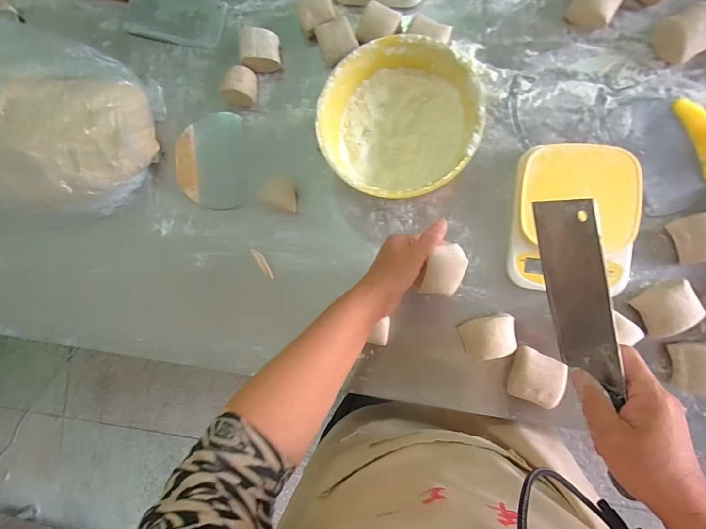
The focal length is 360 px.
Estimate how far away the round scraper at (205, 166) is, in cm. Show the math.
Endpoints: (213, 112), (213, 210)
True size ≈ 15.8 cm
Apparent size = 210 − 112 = 98 px
Distance = focal length × true size / apparent size = 360 × 15.8 / 98 = 58.0 cm
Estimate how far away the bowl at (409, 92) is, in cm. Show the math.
Endpoints: (315, 117), (486, 117)
True size ≈ 23.6 cm
Apparent size = 486 − 315 = 171 px
Distance = focal length × true size / apparent size = 360 × 23.6 / 171 = 49.7 cm
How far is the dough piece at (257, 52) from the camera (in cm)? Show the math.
Endpoints: (260, 27), (260, 73)
True size ≈ 7.2 cm
Apparent size = 73 − 27 = 46 px
Distance = focal length × true size / apparent size = 360 × 7.2 / 46 = 56.3 cm
